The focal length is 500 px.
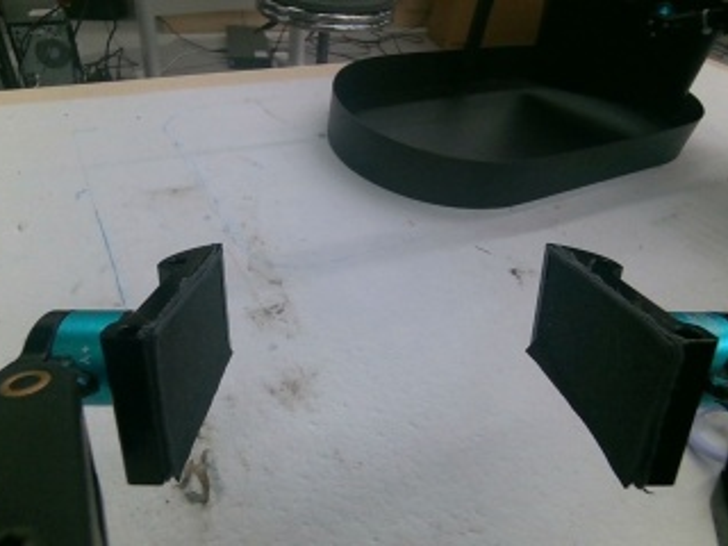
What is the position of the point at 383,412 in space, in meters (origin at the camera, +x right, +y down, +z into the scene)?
(0.007, 0.049, 0.175)

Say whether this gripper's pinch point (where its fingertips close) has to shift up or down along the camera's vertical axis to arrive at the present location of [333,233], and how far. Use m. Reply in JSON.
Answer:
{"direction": "up", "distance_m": 0.027}

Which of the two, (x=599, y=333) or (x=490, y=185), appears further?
(x=490, y=185)

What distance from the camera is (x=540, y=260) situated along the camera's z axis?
25.5cm

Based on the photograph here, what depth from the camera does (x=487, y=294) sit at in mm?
229

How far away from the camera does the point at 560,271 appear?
100 mm

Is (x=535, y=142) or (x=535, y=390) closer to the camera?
(x=535, y=390)

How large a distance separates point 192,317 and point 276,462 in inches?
3.49

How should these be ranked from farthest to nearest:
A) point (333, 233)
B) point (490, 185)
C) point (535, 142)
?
point (535, 142)
point (490, 185)
point (333, 233)

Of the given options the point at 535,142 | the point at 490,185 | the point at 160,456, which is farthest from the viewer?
the point at 535,142

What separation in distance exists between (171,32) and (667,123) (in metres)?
2.290

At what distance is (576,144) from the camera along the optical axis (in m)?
0.365

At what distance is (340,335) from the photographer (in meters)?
0.199

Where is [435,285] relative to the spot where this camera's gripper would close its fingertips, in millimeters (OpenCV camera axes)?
(29, -2, 115)

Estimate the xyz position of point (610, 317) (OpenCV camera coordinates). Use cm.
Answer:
(4.2, 0.8, 8.5)

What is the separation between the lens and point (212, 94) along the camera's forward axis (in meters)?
0.348

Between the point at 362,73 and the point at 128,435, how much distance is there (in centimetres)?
32.3

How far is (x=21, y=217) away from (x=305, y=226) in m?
0.135

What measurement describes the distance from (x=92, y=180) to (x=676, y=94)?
42.1cm

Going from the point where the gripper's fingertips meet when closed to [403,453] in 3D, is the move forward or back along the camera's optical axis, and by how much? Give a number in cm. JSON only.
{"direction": "forward", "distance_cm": 5.1}

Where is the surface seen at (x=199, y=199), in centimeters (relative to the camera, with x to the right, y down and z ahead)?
(-8.6, -3.8, 25.3)

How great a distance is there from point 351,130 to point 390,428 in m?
0.176

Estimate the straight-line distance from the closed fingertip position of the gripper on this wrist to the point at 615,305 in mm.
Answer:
48

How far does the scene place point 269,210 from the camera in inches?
10.02

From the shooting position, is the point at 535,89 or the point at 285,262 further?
the point at 535,89

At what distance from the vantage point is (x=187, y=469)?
14.9 centimetres

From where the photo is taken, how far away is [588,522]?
0.157 meters
